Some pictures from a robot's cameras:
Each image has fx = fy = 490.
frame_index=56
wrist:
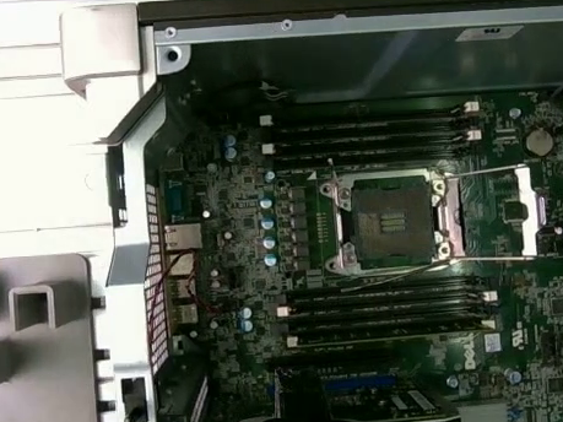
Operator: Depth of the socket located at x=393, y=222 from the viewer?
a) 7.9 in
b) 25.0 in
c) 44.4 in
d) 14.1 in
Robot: d
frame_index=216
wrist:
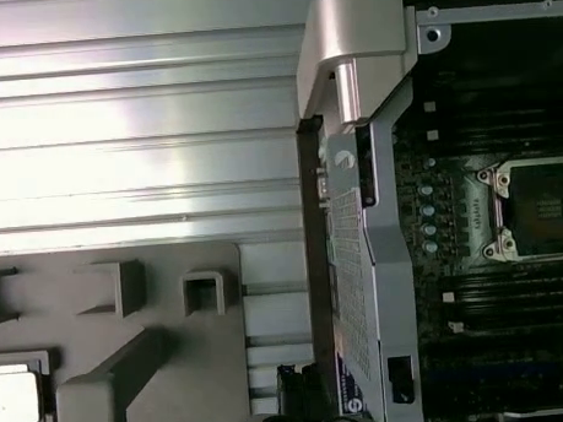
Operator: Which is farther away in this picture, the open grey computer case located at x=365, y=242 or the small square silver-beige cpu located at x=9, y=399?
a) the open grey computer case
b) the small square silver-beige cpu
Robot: b
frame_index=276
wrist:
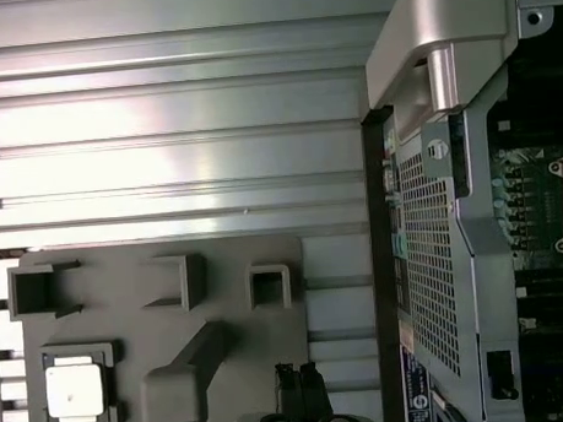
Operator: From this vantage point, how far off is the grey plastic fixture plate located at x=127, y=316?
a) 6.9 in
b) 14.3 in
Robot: b
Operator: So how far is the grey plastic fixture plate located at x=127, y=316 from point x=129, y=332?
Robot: 0.5 in.
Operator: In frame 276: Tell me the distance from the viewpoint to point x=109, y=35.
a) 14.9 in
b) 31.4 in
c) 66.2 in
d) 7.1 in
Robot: a
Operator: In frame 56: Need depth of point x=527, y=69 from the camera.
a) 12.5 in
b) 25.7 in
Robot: a
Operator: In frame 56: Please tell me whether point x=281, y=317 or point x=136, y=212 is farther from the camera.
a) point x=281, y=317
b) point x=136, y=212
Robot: a
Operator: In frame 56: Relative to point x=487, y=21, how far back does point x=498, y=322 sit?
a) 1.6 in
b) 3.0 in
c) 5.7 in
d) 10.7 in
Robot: c
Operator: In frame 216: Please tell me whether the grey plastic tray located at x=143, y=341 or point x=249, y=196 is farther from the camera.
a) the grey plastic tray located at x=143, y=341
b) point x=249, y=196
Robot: b
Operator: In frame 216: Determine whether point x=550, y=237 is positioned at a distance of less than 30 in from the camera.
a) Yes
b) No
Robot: a
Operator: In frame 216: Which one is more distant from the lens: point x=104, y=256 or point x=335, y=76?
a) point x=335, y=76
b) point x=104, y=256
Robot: b
